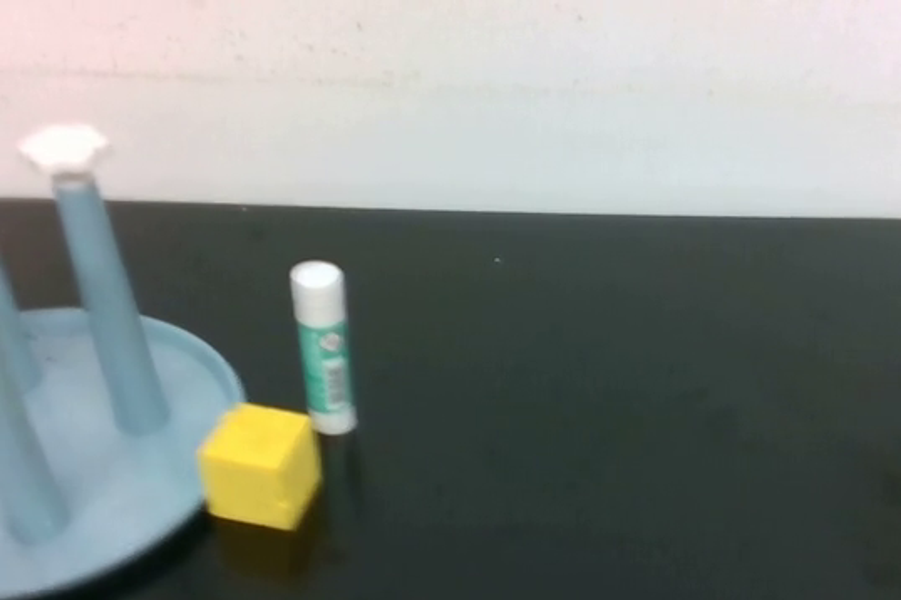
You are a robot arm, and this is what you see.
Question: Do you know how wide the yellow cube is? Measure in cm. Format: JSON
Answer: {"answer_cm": 4.7}

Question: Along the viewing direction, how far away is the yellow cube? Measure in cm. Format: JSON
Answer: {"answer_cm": 35.6}

